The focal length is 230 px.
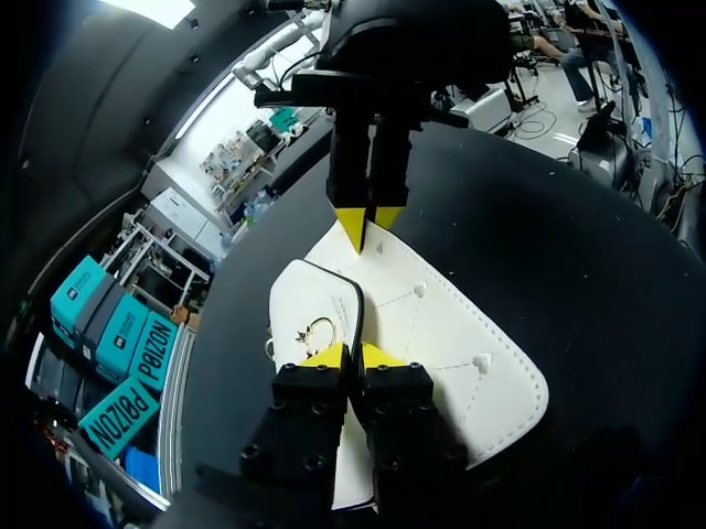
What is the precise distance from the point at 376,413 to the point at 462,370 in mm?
38

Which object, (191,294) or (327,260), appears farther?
(191,294)

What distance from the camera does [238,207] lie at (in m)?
4.37

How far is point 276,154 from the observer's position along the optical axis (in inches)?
160.73

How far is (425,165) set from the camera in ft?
0.85

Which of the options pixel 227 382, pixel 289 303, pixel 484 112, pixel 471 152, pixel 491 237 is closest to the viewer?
pixel 491 237

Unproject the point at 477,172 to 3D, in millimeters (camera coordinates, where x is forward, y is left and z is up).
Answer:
(195, -123, 89)

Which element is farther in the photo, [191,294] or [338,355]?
[191,294]

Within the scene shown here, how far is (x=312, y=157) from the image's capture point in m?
0.93

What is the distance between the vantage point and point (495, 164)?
7.21 inches

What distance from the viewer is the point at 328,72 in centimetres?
9.0

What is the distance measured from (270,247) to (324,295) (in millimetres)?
327

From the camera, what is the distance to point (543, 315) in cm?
9.7

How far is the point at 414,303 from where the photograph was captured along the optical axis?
108 millimetres

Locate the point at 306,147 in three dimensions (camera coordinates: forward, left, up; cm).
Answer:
(100.6, 22.2, 55.3)

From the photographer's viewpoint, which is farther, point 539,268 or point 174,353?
point 174,353

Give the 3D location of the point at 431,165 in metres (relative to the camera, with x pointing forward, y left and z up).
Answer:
(0.251, -0.095, 0.116)

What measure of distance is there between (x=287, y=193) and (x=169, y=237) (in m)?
3.79

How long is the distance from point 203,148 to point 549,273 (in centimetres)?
572.1

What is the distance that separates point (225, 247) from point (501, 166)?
4692 millimetres

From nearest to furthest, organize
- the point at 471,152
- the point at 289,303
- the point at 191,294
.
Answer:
the point at 289,303
the point at 471,152
the point at 191,294

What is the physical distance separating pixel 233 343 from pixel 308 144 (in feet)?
3.19

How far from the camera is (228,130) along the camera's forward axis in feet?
12.77
